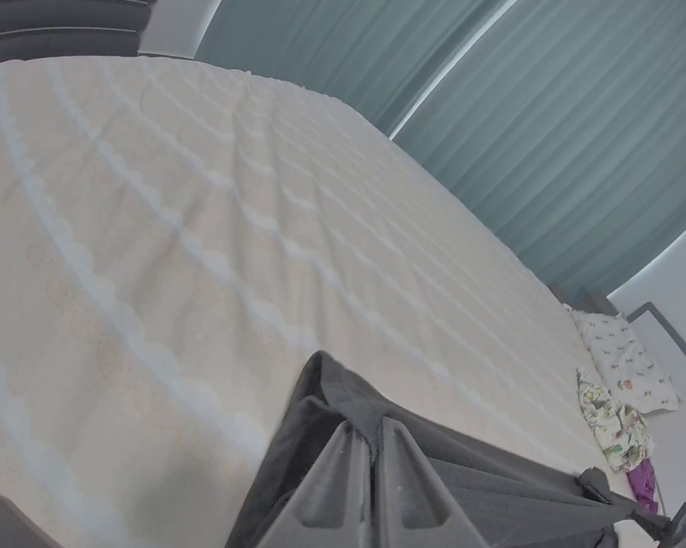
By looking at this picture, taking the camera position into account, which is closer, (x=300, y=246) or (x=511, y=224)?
(x=300, y=246)

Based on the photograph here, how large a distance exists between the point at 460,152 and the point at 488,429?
1.498 m

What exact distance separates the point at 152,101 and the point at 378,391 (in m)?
0.431

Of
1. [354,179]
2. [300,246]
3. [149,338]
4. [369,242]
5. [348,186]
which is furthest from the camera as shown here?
[354,179]

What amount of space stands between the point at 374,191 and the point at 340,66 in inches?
52.59

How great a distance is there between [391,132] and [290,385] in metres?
1.579

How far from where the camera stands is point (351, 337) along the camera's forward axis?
0.218 metres

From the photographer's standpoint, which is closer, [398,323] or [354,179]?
[398,323]

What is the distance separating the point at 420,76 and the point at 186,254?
157.6 centimetres

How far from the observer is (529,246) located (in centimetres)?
145.2

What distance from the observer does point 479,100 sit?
1.187 meters

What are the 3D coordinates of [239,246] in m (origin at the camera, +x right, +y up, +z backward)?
(-0.084, 0.023, -0.214)

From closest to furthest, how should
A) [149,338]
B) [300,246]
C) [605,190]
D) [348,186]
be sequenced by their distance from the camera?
[149,338]
[300,246]
[348,186]
[605,190]

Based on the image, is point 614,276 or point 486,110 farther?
point 614,276

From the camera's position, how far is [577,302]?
149.3cm

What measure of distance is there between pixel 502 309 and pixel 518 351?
0.382ft

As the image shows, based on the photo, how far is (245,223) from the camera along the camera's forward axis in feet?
0.769

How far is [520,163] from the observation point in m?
1.260

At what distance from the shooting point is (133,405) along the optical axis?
4.15 inches

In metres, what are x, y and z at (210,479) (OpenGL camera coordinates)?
(-0.066, -0.096, -0.102)

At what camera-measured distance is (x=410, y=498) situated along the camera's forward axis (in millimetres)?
49

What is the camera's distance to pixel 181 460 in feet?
0.333

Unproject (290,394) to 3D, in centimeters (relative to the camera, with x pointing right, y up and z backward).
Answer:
(-3.4, -7.4, -15.7)
